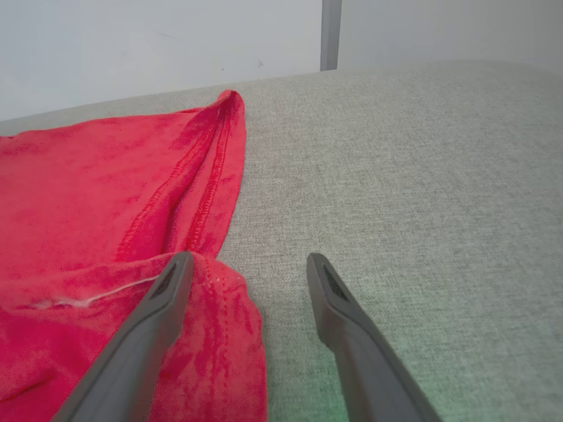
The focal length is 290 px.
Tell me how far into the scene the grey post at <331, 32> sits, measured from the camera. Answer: The scene depth at the grey post at <331, 32> is 0.48 meters.
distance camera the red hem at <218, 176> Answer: In this image, the depth of the red hem at <218, 176> is roughly 0.17 meters.
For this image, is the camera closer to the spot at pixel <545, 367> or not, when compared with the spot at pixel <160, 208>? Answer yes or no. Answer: Yes
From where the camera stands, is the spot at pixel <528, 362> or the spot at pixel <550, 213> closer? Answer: Of the spot at pixel <528, 362> and the spot at pixel <550, 213>, the one in front from the camera's view is the spot at pixel <528, 362>.
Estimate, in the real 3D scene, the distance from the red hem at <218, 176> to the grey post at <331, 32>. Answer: Taking depth into account, the red hem at <218, 176> and the grey post at <331, 32> are 0.43 meters apart.
